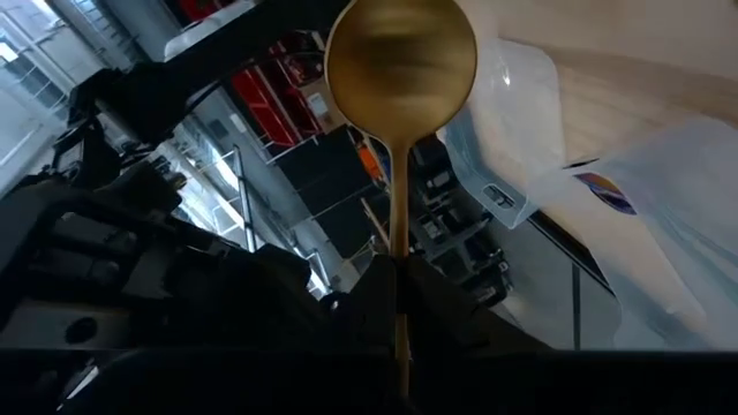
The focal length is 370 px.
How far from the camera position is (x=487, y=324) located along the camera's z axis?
0.066m

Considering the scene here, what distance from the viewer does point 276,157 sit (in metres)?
4.983

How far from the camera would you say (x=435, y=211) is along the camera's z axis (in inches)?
172.54

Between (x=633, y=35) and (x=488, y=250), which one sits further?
(x=488, y=250)

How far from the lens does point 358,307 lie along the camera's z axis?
0.235 ft

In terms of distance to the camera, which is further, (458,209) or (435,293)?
(458,209)

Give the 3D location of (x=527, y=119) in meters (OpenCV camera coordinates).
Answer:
(0.185, -0.109, 0.442)

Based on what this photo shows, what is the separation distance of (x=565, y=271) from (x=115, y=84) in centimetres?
291.1

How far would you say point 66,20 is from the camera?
3.433m

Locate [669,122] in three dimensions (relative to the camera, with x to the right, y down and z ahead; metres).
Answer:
(0.216, -0.064, 0.268)

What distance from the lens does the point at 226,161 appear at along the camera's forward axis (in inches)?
193.82

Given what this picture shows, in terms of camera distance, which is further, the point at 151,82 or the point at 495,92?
the point at 495,92

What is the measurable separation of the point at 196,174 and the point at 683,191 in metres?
5.144

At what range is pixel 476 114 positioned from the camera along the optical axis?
565 millimetres

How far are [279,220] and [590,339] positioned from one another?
13.292 feet

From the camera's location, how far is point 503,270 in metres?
4.024

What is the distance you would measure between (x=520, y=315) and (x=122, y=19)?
219.00 inches

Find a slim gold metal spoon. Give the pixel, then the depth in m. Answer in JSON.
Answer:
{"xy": [401, 69], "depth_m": 0.111}
